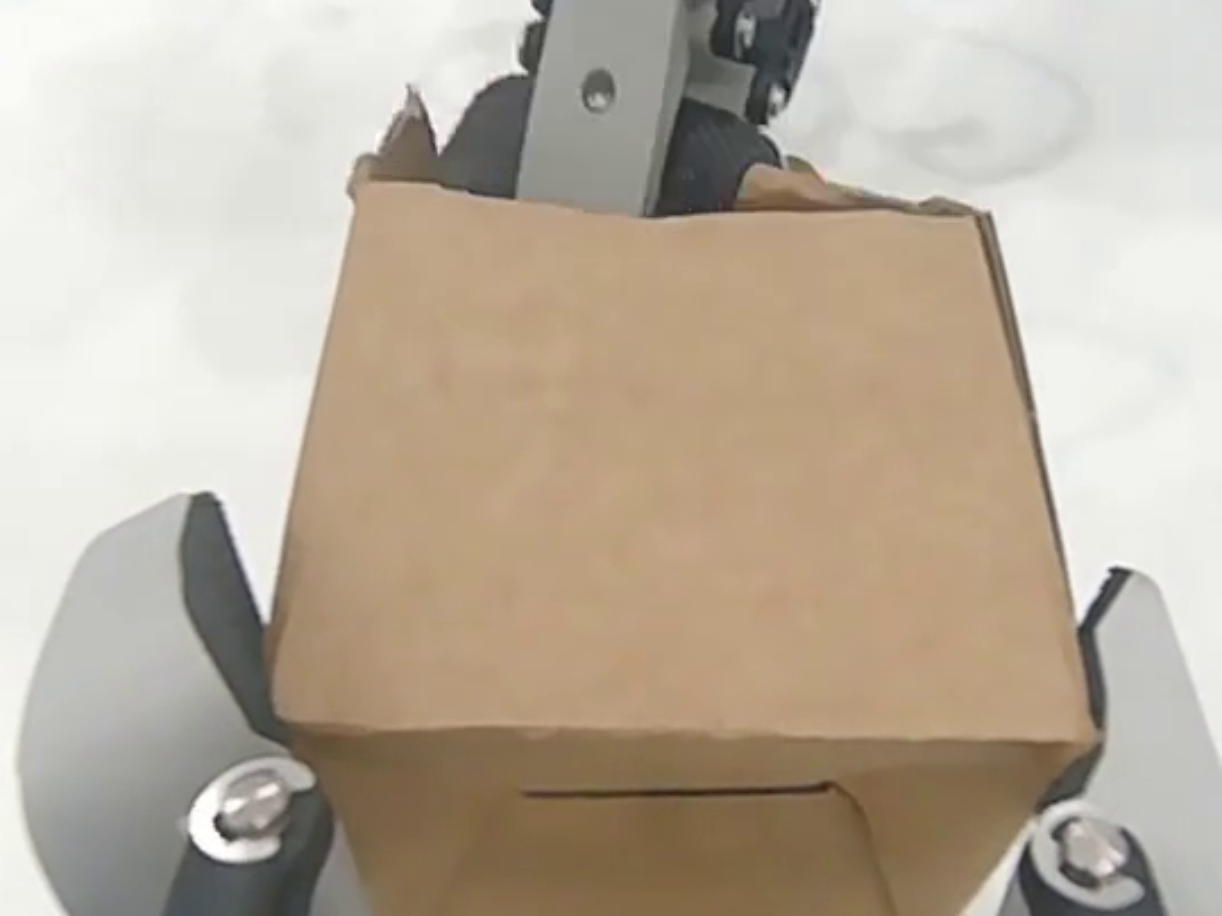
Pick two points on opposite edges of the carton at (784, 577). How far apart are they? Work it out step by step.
Actual span ≈ 7.5 cm
Edges: (279, 577), (1066, 577)
Apparent span = 1066 − 279 = 787 px
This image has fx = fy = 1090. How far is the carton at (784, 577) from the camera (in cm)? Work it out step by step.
Depth = focal length × actual span ÷ apparent span = 1090 × 7.5 ÷ 787 = 10.4 cm
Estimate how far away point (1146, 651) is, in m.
0.105
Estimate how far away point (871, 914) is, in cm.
14.0
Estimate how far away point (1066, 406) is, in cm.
23.7
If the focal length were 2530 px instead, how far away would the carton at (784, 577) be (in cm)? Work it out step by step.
Depth = focal length × actual span ÷ apparent span = 2530 × 7.5 ÷ 787 = 24.1 cm
